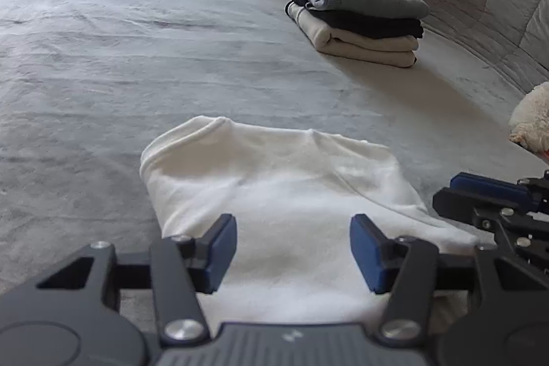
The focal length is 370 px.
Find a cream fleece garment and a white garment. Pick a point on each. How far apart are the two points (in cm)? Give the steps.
Cream fleece garment: at (328, 40), depth ≈ 56.8 cm
White garment: at (292, 188), depth ≈ 23.5 cm
Gap across the image ≈ 19.0 cm
Depth gap = 56.8 - 23.5 = 33.3 cm
Distance = sqrt(gap across the image^2 + depth gap^2) = sqrt(19.0^2 + 33.3^2) = 38.3 cm
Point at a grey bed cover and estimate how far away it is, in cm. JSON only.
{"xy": [53, 47], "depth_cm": 36.0}
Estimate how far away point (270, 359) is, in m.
0.054
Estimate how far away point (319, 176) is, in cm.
25.3
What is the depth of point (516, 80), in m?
0.716
